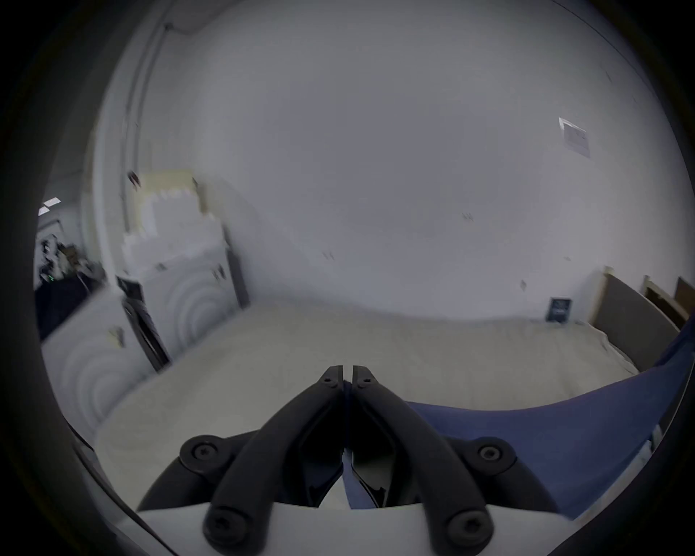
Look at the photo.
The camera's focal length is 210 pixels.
From the surface at 284,160, how far is the surface at 177,369?
=> 101.5 cm
What is the depth value of the surface at 333,189?
=> 87.8 cm
The surface at 285,204 closer than 200 cm to the lens? (Y/N)
=> Y
the depth at the surface at 177,369?
=> 48.7 cm
Report the depth value at the surface at 281,146.
=> 86.6 cm
From the camera, how far is the surface at 312,111?
=> 75.9 cm
What distance separates the surface at 284,160 from the camera?
=> 89.1 cm
